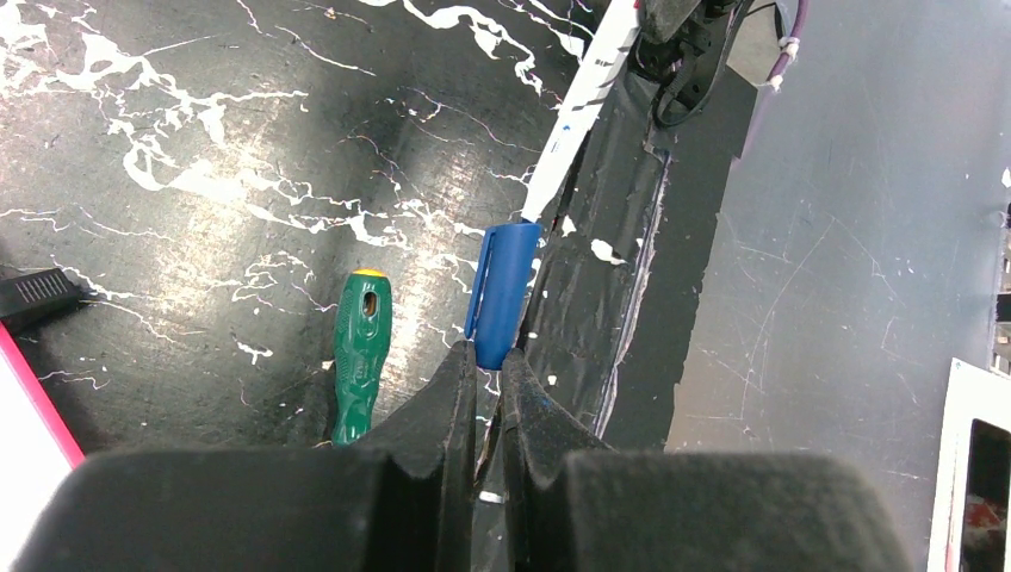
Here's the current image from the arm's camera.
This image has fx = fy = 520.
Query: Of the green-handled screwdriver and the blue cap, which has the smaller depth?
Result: the blue cap
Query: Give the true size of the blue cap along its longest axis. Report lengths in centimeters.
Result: ~4.0 cm
